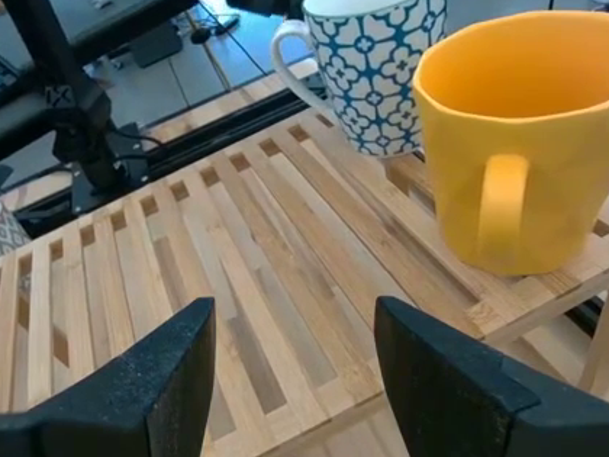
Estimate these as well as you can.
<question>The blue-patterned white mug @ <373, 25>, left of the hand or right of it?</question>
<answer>Right.</answer>
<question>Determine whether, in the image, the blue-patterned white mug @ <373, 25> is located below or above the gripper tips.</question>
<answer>Above.</answer>
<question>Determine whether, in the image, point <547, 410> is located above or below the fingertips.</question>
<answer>Below.</answer>
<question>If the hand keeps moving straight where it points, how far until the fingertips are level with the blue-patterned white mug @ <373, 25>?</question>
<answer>About 18.8 centimeters.</answer>
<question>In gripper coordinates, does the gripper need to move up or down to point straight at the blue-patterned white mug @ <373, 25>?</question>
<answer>Up.</answer>
